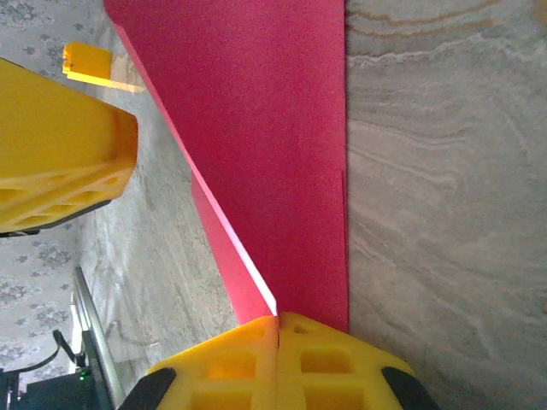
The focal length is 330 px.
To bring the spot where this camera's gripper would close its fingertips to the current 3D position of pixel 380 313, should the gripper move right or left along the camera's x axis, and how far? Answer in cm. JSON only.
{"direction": "right", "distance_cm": 2.4}

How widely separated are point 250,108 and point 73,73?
1.122 feet

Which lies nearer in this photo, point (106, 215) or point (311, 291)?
point (311, 291)

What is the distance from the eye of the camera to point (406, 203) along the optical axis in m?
0.074

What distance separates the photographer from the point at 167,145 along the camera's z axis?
0.205 metres

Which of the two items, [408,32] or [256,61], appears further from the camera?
[256,61]

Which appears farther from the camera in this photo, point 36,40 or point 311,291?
point 36,40

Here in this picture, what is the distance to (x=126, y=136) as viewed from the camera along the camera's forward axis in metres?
0.089

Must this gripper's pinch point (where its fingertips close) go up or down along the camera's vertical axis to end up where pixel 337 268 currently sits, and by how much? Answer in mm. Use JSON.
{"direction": "up", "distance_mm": 19}

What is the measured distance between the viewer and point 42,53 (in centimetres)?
52.1

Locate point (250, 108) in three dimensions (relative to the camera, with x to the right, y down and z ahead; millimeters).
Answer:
(-7, -29, 101)

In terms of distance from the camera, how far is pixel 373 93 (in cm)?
8.2

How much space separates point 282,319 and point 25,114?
0.257 ft

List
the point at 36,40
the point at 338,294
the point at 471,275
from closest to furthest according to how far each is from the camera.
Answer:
the point at 471,275 < the point at 338,294 < the point at 36,40

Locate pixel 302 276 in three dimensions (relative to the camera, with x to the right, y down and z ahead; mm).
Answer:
(7, 19, 91)

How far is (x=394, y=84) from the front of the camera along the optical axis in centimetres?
7.7

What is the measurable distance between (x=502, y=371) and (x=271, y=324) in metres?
0.048

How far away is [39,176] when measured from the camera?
7.8cm

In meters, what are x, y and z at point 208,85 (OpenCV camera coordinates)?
(-0.020, -0.037, 0.103)

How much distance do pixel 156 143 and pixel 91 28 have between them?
41.7 cm

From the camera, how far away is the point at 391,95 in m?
0.078

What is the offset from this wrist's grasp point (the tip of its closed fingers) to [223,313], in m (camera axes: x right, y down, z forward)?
(-0.023, 0.010, 0.048)

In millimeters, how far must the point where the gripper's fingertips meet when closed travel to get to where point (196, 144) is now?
60

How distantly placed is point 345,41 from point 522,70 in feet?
0.149

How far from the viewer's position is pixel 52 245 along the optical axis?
592 millimetres

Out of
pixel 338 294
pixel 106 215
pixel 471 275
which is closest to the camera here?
pixel 471 275
